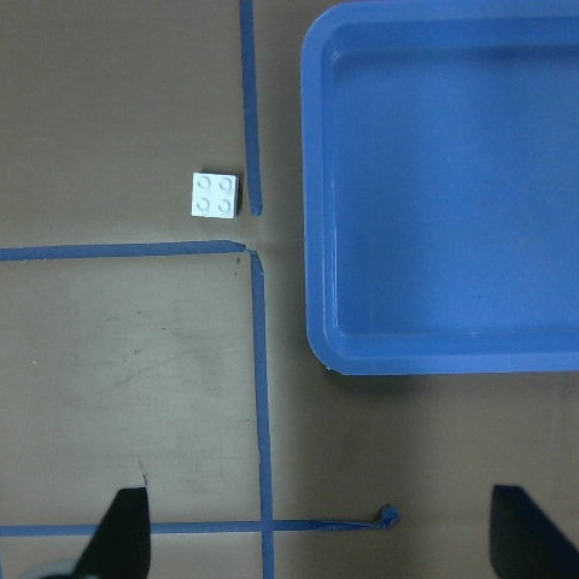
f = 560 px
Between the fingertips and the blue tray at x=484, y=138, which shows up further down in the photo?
The fingertips are further down in the photo.

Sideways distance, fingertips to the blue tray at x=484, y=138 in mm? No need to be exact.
That's 142 mm to the right.

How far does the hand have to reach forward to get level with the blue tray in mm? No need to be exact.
285 mm from the fingertips.

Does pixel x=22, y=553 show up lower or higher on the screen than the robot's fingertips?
Pixel x=22, y=553 is lower in the photo.

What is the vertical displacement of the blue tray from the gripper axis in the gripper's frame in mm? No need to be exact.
A correction of 144 mm up.

